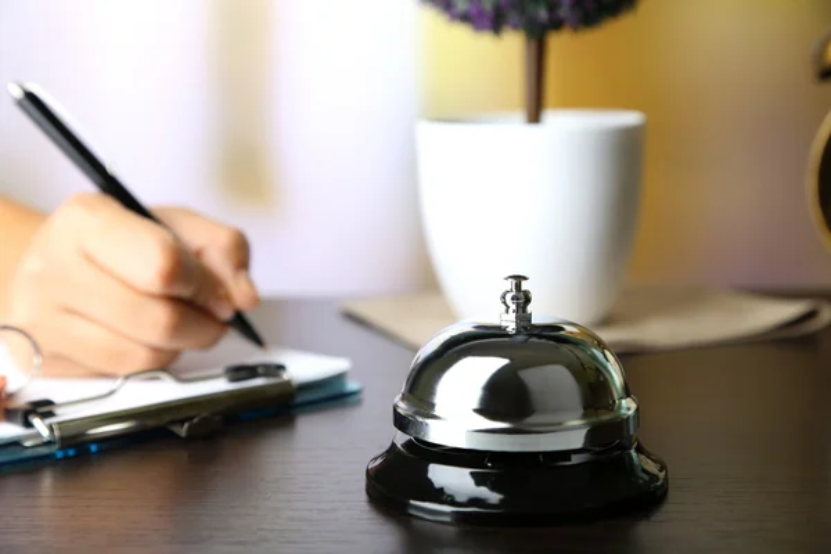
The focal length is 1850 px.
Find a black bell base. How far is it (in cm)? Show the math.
Pixel: (513, 484)
Opposite edges: (366, 481), (665, 484)
Size in pixels = √((665 - 366)² + (484 - 481)²) = 299 px
Physical size ≈ 8.5 cm
Distance = focal length · physical size / size in pixels = 1850 · 8.5 / 299 = 52.6 cm
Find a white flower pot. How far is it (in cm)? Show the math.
Pixel: (531, 209)
Opposite edges: (423, 223), (639, 193)
Size in pixels = √((639 - 423)² + (223 - 193)²) = 218 px
Physical size ≈ 9.1 cm
Distance = focal length · physical size / size in pixels = 1850 · 9.1 / 218 = 77.2 cm
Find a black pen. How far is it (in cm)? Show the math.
Pixel: (97, 172)
Opposite edges: (11, 83), (263, 346)
Size in pixels = √((263 - 11)² + (346 - 83)²) = 364 px
Physical size ≈ 13.7 cm
Distance = focal length · physical size / size in pixels = 1850 · 13.7 / 364 = 69.6 cm
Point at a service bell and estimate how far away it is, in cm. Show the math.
Pixel: (515, 425)
Opposite edges: (396, 431), (637, 420)
Size in pixels = √((637 - 396)² + (431 - 420)²) = 241 px
Physical size ≈ 6.9 cm
Distance = focal length · physical size / size in pixels = 1850 · 6.9 / 241 = 53.0 cm
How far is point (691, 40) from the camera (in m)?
1.008
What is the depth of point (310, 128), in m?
1.029
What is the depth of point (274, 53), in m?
1.021
